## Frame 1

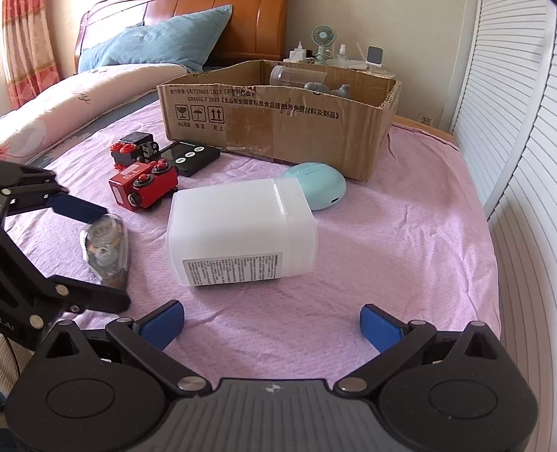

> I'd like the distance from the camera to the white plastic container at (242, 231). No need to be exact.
6 inches
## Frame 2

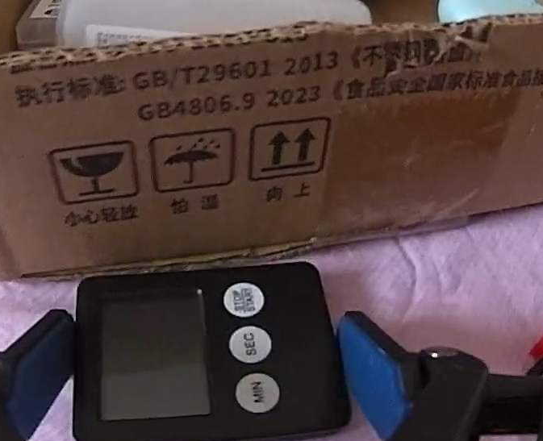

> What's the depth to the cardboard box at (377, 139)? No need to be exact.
6 inches
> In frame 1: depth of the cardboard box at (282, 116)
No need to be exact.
9 inches
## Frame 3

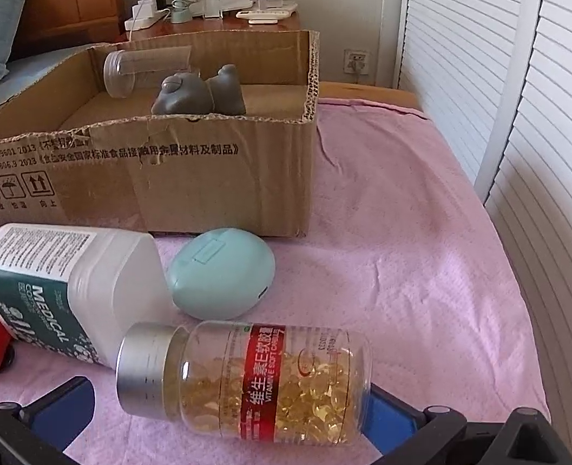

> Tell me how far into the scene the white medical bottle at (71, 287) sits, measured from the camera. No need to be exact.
5 inches
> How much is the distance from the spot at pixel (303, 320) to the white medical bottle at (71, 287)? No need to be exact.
4 inches
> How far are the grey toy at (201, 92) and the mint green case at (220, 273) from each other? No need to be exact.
7 inches
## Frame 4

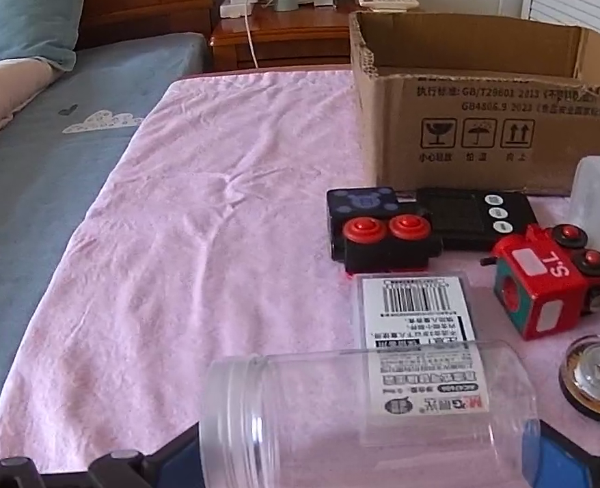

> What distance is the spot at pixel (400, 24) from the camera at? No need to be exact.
18 inches
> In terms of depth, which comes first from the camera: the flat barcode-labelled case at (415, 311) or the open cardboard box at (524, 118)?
the flat barcode-labelled case
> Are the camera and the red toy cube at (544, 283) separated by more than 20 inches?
no
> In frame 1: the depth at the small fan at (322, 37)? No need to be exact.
37 inches
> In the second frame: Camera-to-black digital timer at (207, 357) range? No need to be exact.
6 inches
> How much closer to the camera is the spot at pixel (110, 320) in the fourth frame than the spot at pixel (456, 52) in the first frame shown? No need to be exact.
24 inches
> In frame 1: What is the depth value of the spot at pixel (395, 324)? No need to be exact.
4 inches
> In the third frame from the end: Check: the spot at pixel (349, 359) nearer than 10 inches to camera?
yes
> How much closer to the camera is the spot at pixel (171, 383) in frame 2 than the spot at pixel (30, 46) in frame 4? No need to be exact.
27 inches
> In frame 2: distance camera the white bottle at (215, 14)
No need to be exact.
6 inches
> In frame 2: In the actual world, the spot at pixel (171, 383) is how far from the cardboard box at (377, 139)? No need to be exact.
3 inches
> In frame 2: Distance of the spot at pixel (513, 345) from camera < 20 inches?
yes
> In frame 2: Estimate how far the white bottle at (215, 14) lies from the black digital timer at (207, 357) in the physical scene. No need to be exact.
4 inches
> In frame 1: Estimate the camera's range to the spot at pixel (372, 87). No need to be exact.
15 inches
